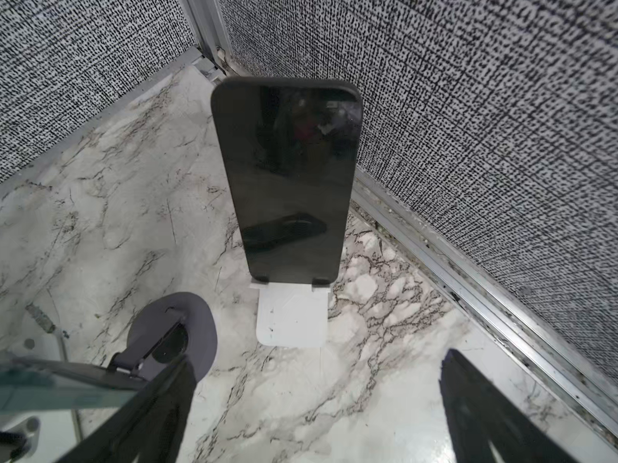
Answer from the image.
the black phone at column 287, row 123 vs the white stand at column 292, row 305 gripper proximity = black phone
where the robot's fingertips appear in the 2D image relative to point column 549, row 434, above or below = above
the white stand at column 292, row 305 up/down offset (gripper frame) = 8.8 cm down
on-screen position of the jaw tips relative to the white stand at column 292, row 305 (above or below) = below
